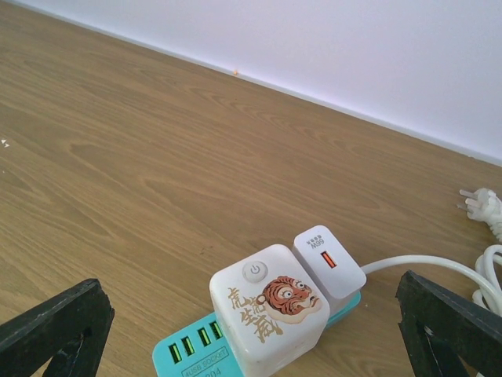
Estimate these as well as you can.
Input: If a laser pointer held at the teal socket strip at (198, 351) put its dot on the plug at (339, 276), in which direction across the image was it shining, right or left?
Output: right
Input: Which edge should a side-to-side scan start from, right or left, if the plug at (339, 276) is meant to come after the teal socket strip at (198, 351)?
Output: left
